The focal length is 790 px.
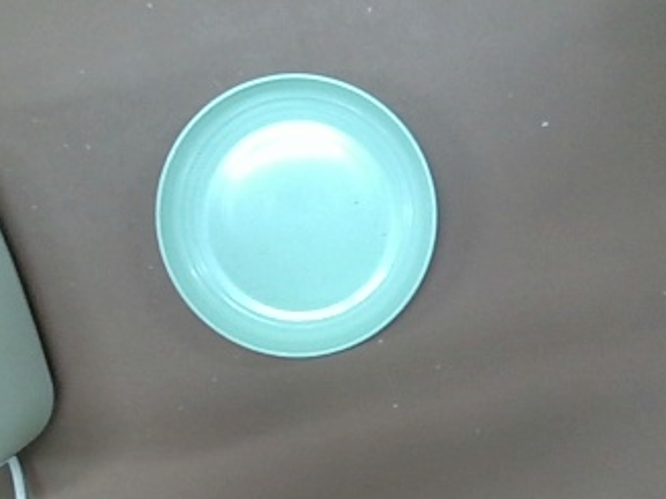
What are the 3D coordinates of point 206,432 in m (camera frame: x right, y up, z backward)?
(-0.097, -0.142, -0.598)

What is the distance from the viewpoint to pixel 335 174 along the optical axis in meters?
0.57

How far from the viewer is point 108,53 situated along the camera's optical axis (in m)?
0.57

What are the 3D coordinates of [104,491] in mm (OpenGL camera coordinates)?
(-179, -190, -603)

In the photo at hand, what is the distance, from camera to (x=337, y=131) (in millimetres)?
569

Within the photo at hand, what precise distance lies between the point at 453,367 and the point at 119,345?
0.25 m

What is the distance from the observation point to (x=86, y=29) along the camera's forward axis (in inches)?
22.60

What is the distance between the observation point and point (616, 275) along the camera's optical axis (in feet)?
1.91

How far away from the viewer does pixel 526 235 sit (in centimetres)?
58.1

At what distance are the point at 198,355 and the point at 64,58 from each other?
0.774 ft

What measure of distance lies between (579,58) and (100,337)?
15.91 inches

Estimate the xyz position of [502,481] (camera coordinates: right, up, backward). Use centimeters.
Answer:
(13.1, -18.0, -59.7)

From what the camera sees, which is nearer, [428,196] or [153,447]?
[428,196]

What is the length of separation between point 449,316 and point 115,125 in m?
0.28

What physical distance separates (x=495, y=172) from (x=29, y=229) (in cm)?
34.6

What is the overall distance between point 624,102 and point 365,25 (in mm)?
192

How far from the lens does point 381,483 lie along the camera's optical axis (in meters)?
0.60

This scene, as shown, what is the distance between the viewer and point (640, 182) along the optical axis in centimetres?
57.7

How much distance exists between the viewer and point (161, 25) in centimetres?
57.3
